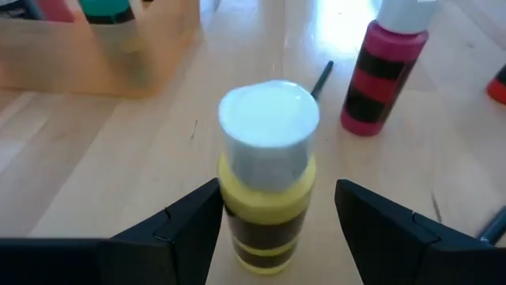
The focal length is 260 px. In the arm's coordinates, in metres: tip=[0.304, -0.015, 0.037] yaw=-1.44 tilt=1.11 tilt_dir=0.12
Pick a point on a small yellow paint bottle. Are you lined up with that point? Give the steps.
Small yellow paint bottle: at (267, 197)
Spot straight below the gripper: (279, 189)
Error right in the picture ≈ -0.008 m
Error up in the picture ≈ -0.020 m
Picture right, in the arm's axes = (cos(yaw), sin(yaw)) = (cos(-1.44), sin(-1.44)) = (0.130, -0.991)
Picture up, in the arm's axes = (-sin(yaw), cos(yaw)) = (0.991, 0.130)
Move = error right × picture right + error up × picture up = -0.008 × (0.130, -0.991) + (-0.020) × (0.991, 0.130) = (-0.021, 0.005) m
New position = tip + move = (0.304, -0.015) + (-0.021, 0.005) = (0.283, -0.010) m
Length of the move = √((-0.021)² + 0.005²) = 0.022 m
Lined up (within 0.02 m)? 0.022 ≥ 0.02, so no
